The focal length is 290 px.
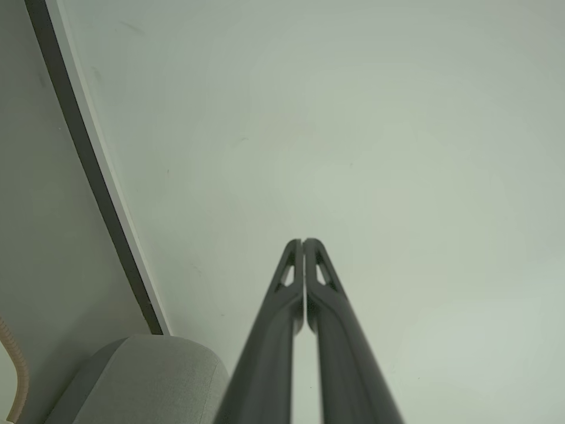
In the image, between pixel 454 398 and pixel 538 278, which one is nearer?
pixel 538 278

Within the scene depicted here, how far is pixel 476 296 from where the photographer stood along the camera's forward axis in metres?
0.787

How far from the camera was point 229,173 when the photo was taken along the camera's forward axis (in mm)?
668

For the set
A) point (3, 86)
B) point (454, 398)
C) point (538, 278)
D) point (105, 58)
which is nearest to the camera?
point (3, 86)

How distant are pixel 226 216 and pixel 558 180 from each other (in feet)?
2.549

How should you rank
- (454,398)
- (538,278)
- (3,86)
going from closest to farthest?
(3,86), (538,278), (454,398)

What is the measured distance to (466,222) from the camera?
2.229 feet

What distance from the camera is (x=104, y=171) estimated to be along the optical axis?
0.672 m

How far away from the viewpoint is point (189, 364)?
60.9 centimetres

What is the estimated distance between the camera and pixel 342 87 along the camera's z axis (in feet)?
1.844

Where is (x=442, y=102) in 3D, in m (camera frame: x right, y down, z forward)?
(0.318, -0.218, 0.557)

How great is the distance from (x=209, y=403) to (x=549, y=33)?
0.953 m

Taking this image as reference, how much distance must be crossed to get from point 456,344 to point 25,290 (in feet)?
3.788

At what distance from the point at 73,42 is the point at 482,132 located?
32.64 inches

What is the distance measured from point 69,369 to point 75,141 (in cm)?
50.9

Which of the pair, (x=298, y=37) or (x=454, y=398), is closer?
(x=298, y=37)

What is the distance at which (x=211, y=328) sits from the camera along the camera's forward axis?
93.7 cm

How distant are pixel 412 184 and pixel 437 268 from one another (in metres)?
0.270

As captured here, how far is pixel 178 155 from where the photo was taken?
655mm

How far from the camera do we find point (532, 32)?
1.583ft

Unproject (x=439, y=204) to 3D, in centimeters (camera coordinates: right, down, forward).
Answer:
(37.5, -1.8, 66.3)

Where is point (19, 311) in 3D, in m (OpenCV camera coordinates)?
(-0.482, 0.181, 0.520)

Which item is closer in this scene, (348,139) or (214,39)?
(214,39)
